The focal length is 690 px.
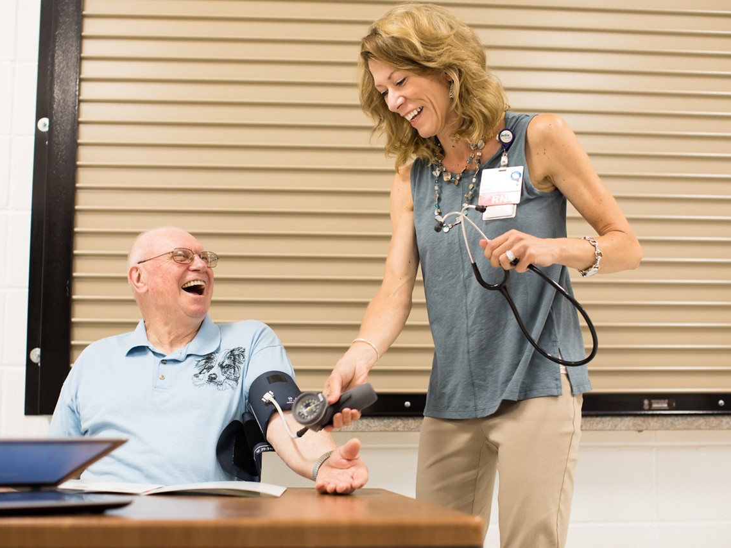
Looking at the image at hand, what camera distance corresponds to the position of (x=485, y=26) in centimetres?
257

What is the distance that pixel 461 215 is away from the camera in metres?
1.71

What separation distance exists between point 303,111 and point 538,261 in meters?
1.30

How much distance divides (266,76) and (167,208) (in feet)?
1.96

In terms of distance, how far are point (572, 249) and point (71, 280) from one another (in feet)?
5.65

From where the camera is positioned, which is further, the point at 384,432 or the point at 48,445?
the point at 384,432

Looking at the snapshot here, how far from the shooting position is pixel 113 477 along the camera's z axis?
170 centimetres

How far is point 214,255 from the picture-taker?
2.06 meters

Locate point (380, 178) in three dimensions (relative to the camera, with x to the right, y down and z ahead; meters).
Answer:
(0.05, -0.35, 2.53)

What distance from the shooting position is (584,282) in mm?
2544

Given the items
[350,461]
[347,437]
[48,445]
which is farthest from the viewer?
[347,437]

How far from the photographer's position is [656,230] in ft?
8.42

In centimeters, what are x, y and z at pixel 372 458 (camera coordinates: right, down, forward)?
(2, 65, 245)

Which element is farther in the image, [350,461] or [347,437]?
[347,437]

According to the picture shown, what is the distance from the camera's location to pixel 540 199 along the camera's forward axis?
1.71 metres

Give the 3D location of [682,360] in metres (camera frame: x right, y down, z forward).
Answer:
(1.15, 0.31, 2.55)

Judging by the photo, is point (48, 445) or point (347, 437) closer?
point (48, 445)

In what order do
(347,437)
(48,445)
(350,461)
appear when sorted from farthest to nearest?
(347,437), (350,461), (48,445)

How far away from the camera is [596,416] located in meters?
2.47

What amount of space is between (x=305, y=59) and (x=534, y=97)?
85 centimetres

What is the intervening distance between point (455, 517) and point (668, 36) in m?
2.38

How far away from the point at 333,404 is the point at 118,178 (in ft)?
5.06

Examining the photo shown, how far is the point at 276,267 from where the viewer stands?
8.11 feet
